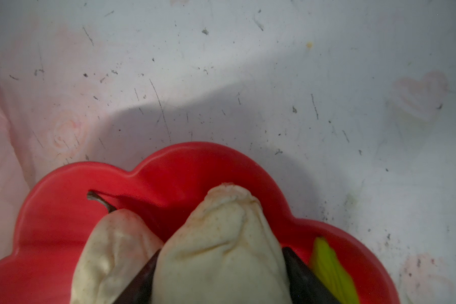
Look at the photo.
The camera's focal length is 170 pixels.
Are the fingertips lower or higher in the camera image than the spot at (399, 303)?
higher
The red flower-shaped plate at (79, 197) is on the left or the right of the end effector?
left
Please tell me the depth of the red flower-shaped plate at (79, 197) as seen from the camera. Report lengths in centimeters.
10.8
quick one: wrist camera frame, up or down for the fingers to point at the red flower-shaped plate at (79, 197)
up
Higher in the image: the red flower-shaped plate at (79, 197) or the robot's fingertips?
the red flower-shaped plate at (79, 197)
